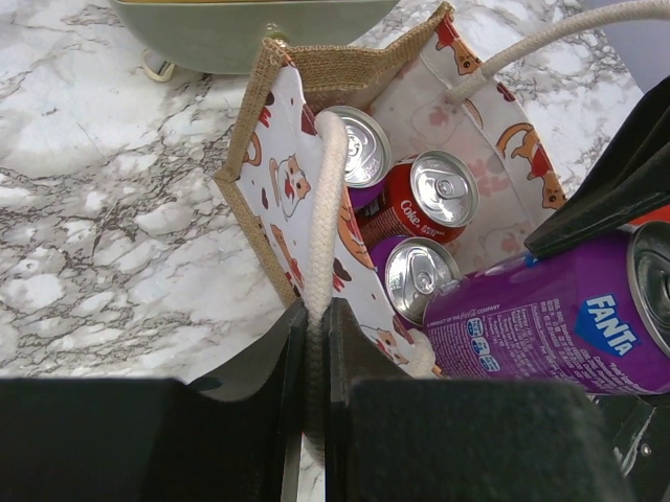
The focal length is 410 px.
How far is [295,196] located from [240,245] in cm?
10.6

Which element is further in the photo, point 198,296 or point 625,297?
point 198,296

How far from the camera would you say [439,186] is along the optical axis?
262 mm

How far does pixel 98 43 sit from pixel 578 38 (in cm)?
63.4

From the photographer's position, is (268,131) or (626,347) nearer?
(626,347)

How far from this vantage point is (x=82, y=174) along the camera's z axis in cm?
28.7

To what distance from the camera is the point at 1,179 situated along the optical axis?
26.7cm

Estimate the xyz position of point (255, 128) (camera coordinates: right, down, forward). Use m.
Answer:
(-0.050, -0.078, 0.247)

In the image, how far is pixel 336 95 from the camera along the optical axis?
0.24m

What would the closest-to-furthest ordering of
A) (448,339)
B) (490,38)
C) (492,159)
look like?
(448,339) < (492,159) < (490,38)

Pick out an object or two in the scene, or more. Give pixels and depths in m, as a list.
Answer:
- red Coke can [423, 204]: 0.254 m

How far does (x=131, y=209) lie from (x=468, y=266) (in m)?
0.26

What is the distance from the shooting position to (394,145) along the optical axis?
331 mm

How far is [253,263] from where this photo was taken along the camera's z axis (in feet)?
1.05

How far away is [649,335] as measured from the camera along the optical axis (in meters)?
0.13

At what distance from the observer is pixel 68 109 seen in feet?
0.97

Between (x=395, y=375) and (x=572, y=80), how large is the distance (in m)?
0.64

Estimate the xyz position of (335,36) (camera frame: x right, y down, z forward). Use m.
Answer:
(-0.003, -0.183, 0.339)
